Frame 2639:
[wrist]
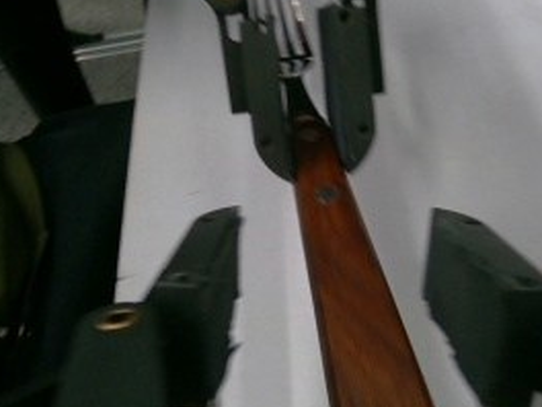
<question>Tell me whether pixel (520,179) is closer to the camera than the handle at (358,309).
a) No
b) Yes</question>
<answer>a</answer>
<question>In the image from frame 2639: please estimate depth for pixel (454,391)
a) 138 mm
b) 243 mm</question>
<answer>a</answer>
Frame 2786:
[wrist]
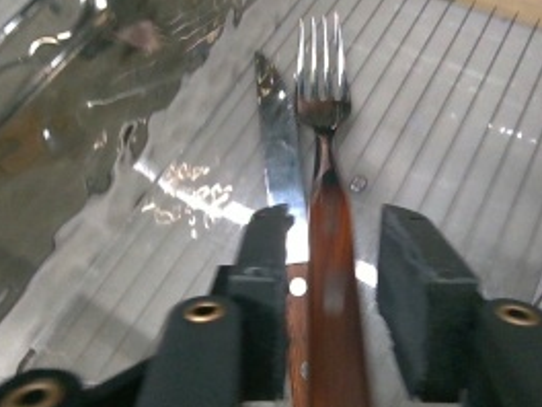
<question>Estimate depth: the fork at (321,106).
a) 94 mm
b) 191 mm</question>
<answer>b</answer>
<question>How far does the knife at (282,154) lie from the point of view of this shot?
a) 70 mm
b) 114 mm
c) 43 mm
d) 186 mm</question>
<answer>d</answer>
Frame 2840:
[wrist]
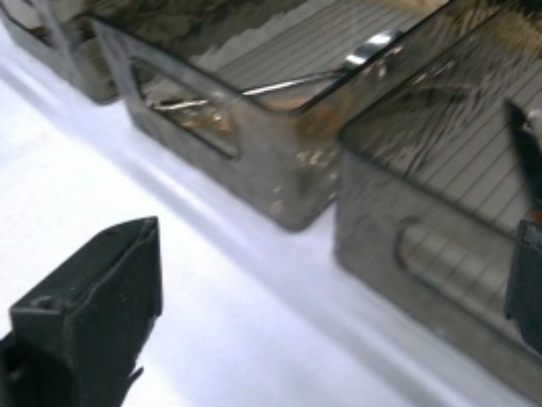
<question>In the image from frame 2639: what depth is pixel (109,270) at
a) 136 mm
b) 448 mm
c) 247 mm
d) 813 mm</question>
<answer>c</answer>
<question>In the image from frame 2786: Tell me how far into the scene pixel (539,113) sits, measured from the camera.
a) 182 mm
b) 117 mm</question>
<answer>a</answer>
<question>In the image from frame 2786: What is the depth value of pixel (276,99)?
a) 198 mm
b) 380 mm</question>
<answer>a</answer>
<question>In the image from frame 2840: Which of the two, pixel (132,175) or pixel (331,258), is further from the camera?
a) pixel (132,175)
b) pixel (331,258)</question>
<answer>a</answer>
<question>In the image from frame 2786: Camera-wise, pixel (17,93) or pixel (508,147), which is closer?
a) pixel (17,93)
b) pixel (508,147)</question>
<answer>a</answer>
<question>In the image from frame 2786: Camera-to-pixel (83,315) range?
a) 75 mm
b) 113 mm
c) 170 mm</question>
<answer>c</answer>
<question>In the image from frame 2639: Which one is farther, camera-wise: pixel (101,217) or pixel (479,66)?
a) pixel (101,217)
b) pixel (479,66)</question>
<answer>a</answer>
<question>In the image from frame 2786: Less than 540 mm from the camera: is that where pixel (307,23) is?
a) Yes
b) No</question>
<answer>a</answer>
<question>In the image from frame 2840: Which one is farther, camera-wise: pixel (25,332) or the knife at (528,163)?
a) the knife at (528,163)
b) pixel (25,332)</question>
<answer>a</answer>
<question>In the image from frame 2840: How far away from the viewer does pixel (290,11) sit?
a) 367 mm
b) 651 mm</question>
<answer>a</answer>
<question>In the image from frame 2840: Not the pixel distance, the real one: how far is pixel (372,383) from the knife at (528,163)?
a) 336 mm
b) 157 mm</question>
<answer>b</answer>
